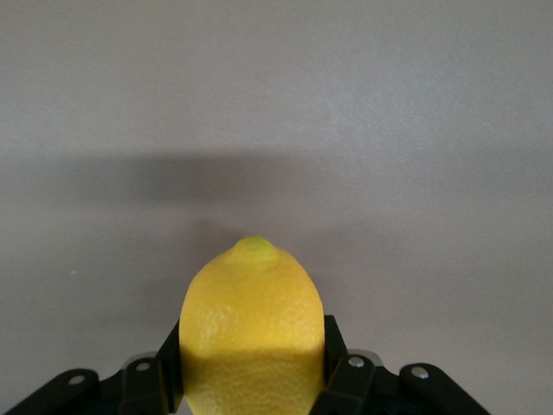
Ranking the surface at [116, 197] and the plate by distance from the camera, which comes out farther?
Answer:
Not in this picture
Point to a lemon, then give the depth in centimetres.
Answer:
[251, 298], 11.9 centimetres
